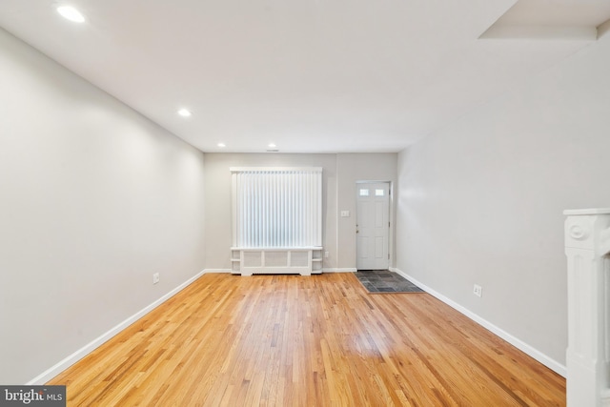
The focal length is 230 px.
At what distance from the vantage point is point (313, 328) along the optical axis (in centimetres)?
269

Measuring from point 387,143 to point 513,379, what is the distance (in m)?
3.57

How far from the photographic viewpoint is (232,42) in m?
1.68

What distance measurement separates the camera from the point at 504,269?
243 centimetres

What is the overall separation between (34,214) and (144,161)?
1.44 meters

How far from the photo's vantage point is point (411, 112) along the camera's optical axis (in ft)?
9.75

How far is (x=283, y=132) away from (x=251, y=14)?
2289 millimetres

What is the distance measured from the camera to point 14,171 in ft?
5.35

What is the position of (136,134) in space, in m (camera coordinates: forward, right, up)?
(2.91, -2.10, 0.86)

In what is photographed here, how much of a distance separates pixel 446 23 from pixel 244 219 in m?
4.44

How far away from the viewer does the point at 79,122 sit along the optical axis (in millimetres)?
2139

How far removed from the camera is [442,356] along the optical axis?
2.17 m

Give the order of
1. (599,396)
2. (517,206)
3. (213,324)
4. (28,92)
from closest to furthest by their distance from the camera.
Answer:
(599,396) → (28,92) → (517,206) → (213,324)

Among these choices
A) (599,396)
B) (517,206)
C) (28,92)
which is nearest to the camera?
(599,396)

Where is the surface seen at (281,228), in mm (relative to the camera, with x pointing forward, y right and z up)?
(5062, -508, -539)

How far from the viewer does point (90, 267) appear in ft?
7.29

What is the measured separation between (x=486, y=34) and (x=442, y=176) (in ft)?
6.93

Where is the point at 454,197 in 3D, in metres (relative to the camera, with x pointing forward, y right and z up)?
(3.21, 2.06, 0.08)

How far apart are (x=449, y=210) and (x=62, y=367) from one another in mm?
4469

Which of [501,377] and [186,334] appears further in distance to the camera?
[186,334]

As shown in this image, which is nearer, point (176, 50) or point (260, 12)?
point (260, 12)

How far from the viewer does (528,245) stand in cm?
220
